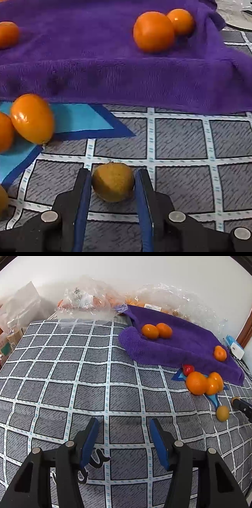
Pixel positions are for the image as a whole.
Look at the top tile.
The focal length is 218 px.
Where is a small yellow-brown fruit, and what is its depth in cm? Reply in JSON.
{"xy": [113, 184], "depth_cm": 10.7}
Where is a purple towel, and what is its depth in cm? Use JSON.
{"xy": [80, 46], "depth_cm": 22.5}
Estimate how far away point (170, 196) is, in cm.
12.3
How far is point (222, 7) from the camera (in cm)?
28.4
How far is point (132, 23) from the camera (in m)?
0.251
